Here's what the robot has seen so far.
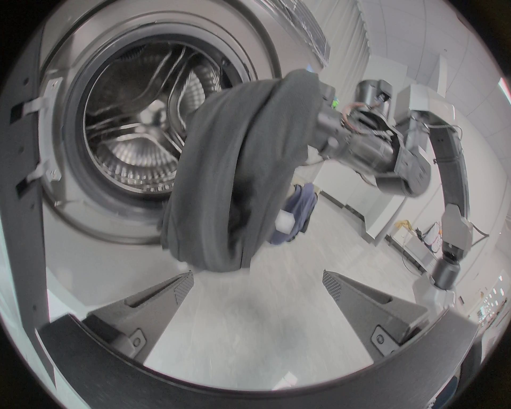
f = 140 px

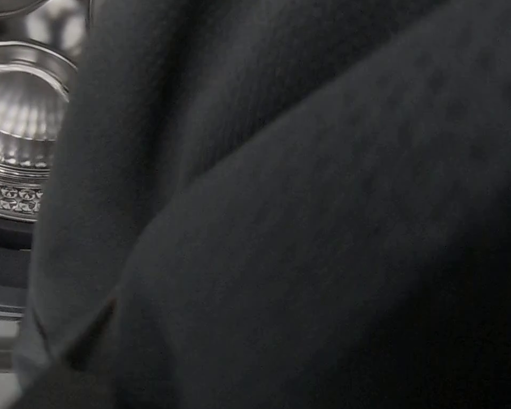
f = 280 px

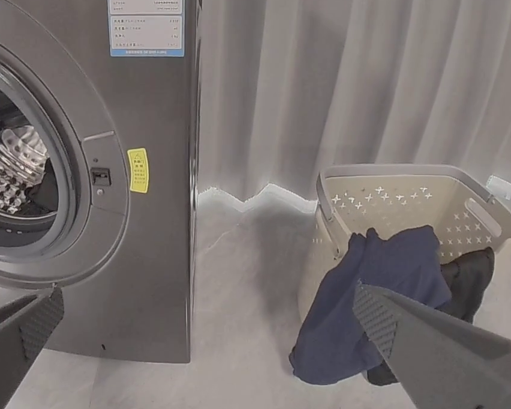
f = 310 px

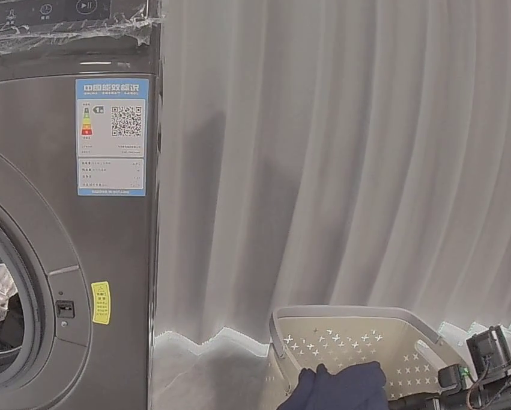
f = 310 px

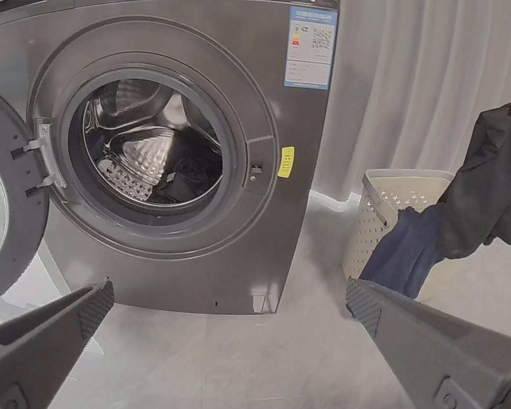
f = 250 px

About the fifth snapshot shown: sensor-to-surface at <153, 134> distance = 2 ft.
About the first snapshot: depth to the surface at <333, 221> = 5 ft.
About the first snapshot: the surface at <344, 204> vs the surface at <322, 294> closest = The surface at <322, 294>.
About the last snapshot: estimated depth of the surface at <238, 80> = 1 ft.
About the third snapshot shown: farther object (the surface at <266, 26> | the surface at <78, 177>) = The surface at <266, 26>.
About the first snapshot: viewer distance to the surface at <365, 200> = 7 ft.
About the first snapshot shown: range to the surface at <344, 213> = 7 ft.
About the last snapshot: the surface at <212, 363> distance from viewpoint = 2 ft.
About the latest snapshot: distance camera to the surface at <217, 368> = 2 ft.
